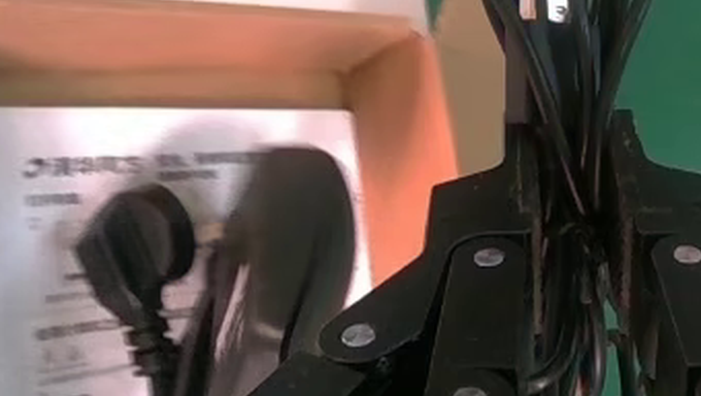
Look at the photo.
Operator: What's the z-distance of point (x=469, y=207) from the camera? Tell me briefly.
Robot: Depth: 12.8 cm.
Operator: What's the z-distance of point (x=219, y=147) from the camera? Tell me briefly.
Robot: Depth: 30.3 cm.
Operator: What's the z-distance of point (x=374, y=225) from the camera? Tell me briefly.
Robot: Depth: 32.5 cm.
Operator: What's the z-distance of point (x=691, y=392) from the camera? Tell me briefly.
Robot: Depth: 8.8 cm.
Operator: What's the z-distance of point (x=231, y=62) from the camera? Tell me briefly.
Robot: Depth: 30.2 cm.
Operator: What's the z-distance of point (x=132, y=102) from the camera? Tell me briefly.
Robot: Depth: 29.0 cm.
